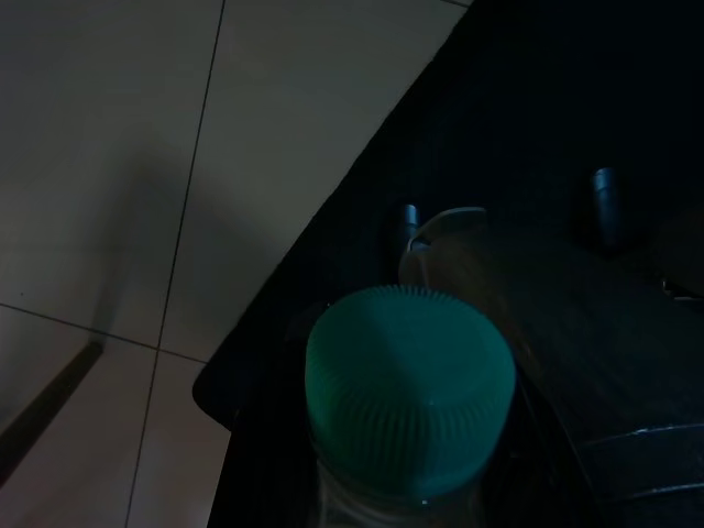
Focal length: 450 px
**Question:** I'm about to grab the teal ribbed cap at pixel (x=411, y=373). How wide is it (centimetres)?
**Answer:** 3.0 cm.

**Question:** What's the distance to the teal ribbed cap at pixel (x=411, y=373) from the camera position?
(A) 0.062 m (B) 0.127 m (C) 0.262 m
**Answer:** A

